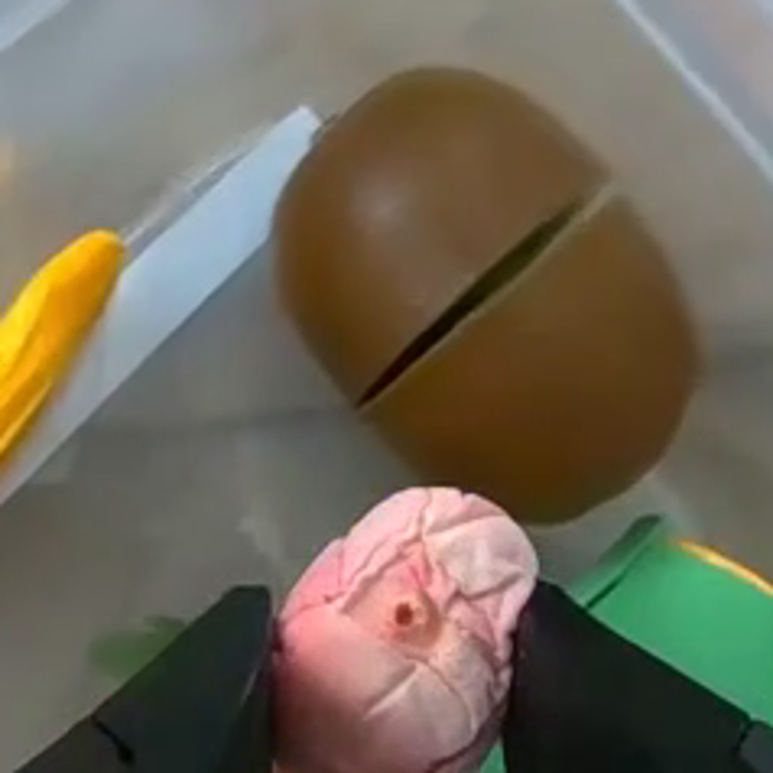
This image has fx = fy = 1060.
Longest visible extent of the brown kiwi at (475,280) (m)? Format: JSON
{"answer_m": 0.065}
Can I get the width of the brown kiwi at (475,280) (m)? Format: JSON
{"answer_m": 0.045}
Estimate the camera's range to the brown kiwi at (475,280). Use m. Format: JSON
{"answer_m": 0.136}
